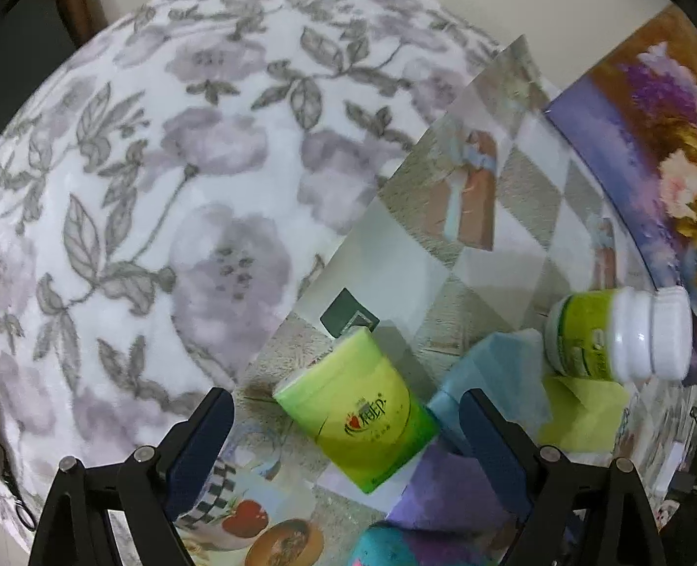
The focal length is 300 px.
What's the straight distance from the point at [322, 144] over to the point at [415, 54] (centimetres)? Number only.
13.3

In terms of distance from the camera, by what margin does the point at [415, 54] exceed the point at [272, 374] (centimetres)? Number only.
6.1

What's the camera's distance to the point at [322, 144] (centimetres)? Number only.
15.5

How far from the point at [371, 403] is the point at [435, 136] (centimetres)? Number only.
14.9

